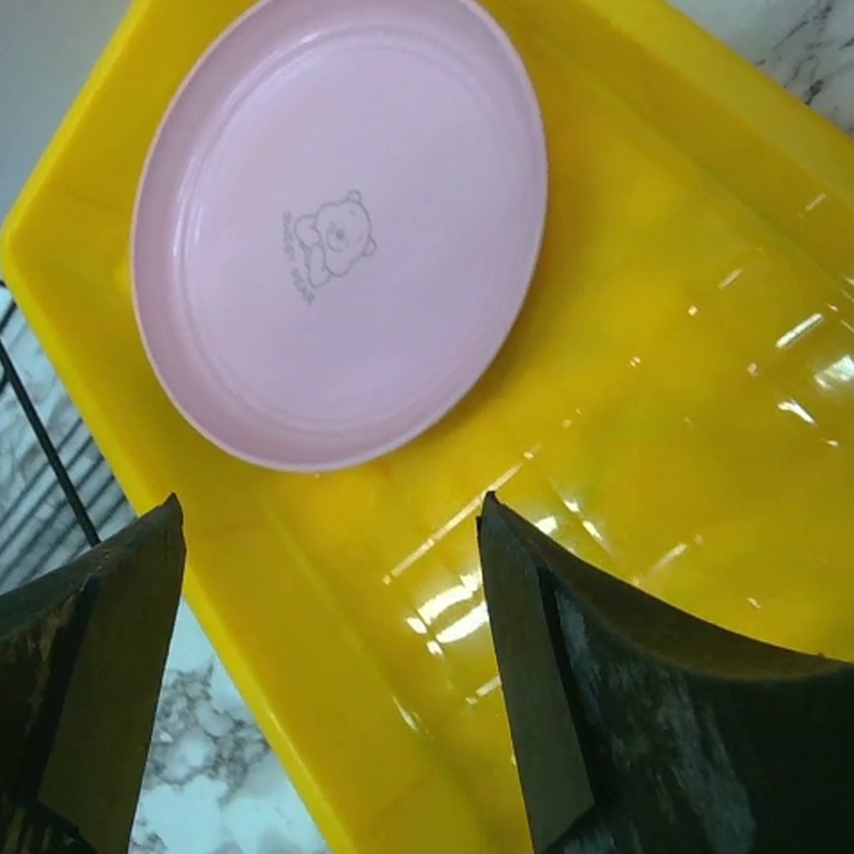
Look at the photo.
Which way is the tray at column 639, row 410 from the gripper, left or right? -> right
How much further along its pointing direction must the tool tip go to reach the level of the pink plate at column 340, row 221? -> around 18.2 centimetres
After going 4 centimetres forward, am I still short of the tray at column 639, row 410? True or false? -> true
